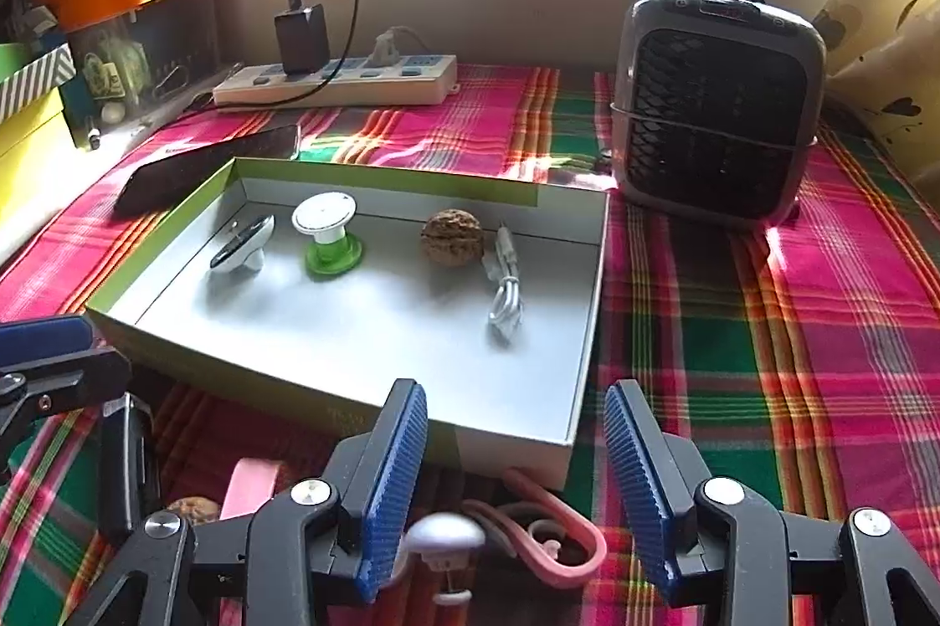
- If the camera faces along -z, as in OpenGL, which would have the larger z coordinate, the pink strap located at 582,531 or the brown wrinkled walnut located at 452,236?
- The pink strap.
- Flicking between left and right images of a stereo camera here, which would appear to jump less: the brown wrinkled walnut located at 452,236 or the pink strap located at 582,531?
- The brown wrinkled walnut.
- If the robot must leave behind whichever item appears nearer the bottom of the photo, which of the brown wrinkled walnut located at 452,236 or the pink strap located at 582,531 does it take?
- The brown wrinkled walnut.
- Would the pink strap located at 582,531 have a bigger row number than the brown wrinkled walnut located at 452,236 in an image array where row 0 is the top?
- Yes.
